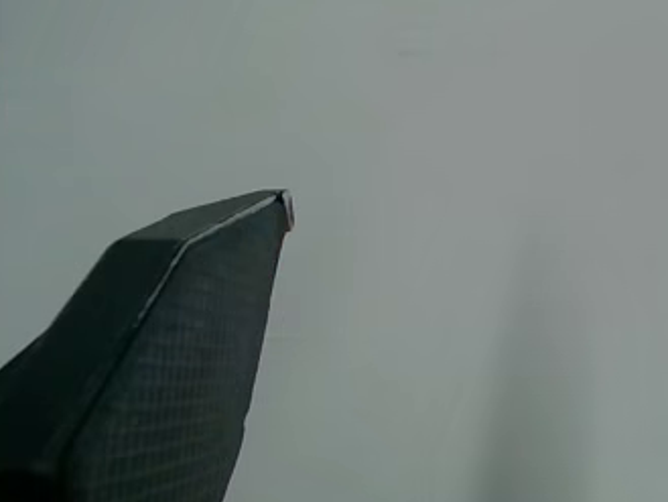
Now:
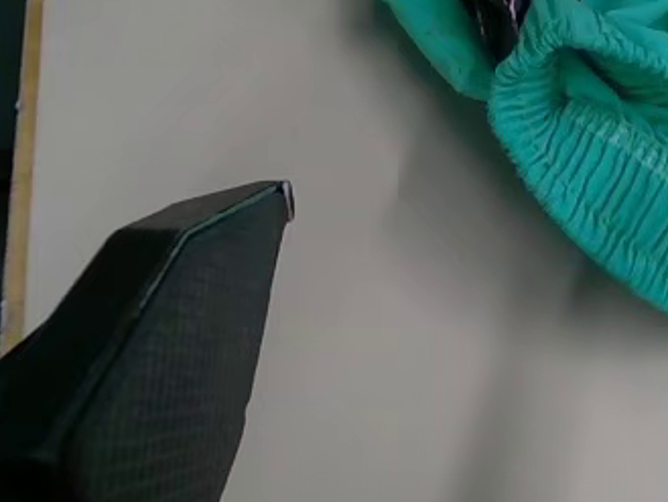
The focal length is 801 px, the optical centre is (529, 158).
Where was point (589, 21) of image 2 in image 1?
moved
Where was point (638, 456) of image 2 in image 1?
[616, 461]
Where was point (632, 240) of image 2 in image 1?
moved
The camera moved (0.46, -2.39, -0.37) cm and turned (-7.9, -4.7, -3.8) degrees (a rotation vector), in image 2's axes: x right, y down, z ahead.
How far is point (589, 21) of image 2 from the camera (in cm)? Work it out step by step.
Same point in image 1: it moved, so can't triangulate
Depth ≈ 17.3 cm
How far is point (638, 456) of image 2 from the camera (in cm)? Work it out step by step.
Same point in image 1: (616, 461)
Lens distortion: small
Without the rotation = (616, 461) rotated by (7.9, 4.7, 3.8) degrees = (662, 350)
Shift in y = 350 - 456 = -106 px
Pixels from centre = 350 - 158 = 192 px
Depth = (focal length · move down - pixels from centre · move ahead) / shift = (801 · (-2.39) - 192 · (-0.37)) / (-106) = (-1914.39 - (-71.04)) / (-106) = -1843.35 / (-106) = 17.4 cm
